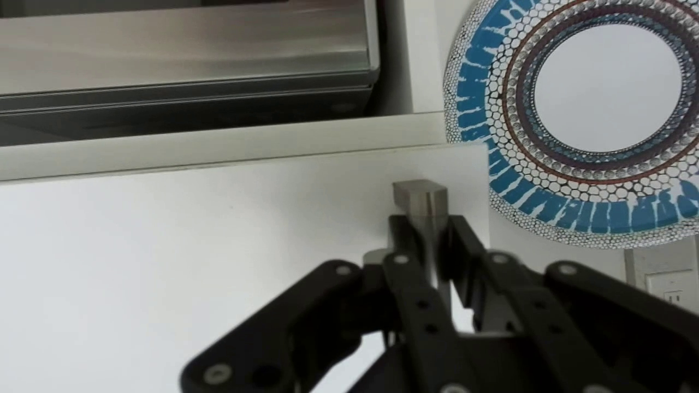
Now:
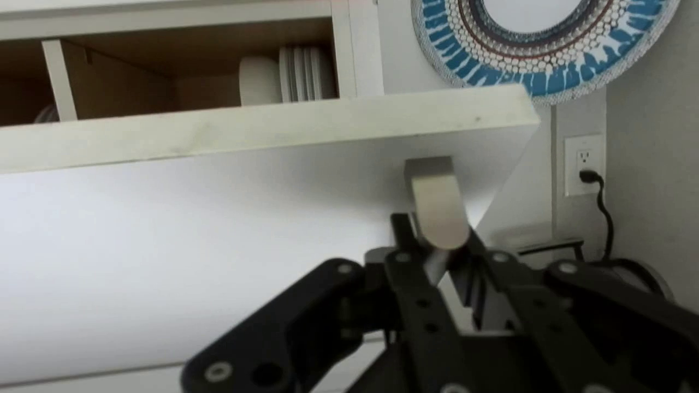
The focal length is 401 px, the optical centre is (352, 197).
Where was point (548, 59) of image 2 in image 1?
[630, 186]
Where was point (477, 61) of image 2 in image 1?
[531, 183]
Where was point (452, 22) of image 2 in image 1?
[496, 134]
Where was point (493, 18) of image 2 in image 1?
[551, 132]
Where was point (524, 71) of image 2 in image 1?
[597, 200]
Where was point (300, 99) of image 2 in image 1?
hidden
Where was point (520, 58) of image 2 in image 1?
[590, 182]
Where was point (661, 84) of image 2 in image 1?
out of view
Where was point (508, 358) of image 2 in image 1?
on the gripper
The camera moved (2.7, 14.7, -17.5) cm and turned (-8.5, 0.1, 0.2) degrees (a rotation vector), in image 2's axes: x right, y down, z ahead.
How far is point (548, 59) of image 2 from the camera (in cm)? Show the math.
Match in image 1: (630, 186)
Lens distortion: small
With the camera's turn undone = (630, 186) rotated by (8.5, -0.1, -0.2) degrees = (633, 125)
Disparity in x = 633 - 548 = 85 px
Pixels from centre = 633 - 352 = 281 px
Depth = (focal length * move right - pixels from centre * move ahead) / disparity = (401 * 2.7 - 281 * (-17.5)) / 85 = (1082.7 - (-4917.5)) / 85 = 6000.2 / 85 = 70.6 cm
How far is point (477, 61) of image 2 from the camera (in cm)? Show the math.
Match in image 1: (531, 183)
Lens distortion: small
With the camera's turn undone = (531, 183) rotated by (8.5, -0.1, -0.2) degrees = (533, 122)
Disparity in y = 122 - 61 = 61 px
Pixels from centre = 122 - 197 = -75 px
Depth = (focal length * move down - pixels from centre * move ahead) / disparity = (401 * 14.7 - (-75) * (-17.5)) / 61 = (5894.7 - 1312.5) / 61 = 4582.2 / 61 = 75.1 cm
